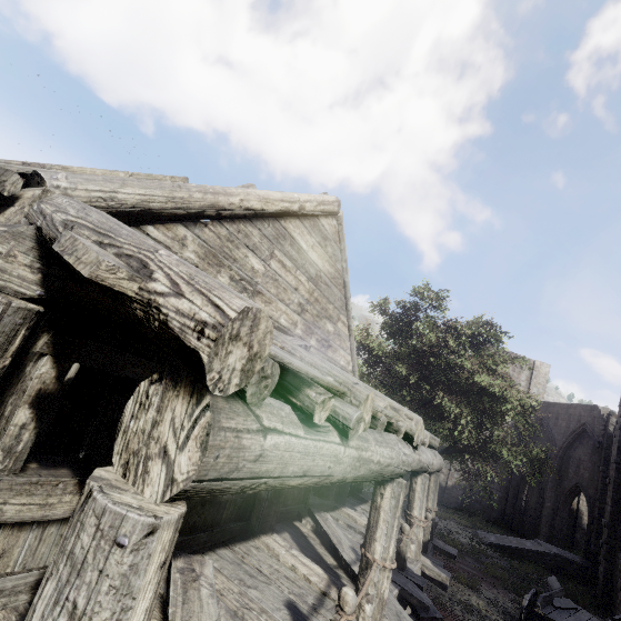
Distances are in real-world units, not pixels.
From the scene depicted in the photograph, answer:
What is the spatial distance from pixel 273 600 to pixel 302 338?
4006mm

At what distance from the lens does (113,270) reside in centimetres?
172

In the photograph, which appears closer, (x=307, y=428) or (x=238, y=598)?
(x=307, y=428)

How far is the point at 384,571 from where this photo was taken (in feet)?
15.8

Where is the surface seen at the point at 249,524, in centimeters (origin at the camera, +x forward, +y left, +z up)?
(578, 96, -338)

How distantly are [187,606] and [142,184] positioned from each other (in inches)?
164

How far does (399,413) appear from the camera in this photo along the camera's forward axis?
214 inches

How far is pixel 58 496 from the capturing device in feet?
10.4

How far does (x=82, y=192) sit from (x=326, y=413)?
9.51 feet

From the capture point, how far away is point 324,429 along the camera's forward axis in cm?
302

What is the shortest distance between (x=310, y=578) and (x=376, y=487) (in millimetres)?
1557

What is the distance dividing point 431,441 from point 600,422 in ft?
63.9

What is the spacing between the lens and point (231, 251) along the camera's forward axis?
16.6 feet

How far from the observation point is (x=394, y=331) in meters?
19.1

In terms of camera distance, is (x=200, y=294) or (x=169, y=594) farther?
(x=169, y=594)

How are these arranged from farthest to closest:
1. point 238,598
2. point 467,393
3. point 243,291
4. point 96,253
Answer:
point 467,393, point 243,291, point 238,598, point 96,253

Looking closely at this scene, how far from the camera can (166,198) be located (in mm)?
3865

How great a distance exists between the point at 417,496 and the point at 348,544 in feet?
8.25

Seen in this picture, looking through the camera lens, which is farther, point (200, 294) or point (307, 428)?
point (307, 428)

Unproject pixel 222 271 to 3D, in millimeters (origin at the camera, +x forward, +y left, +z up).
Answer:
(5000, 1233, 554)

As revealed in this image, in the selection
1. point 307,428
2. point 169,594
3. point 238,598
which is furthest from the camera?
point 238,598

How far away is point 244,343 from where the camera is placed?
5.56 ft

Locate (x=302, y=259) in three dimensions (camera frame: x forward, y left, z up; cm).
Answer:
(656, 14, 96)
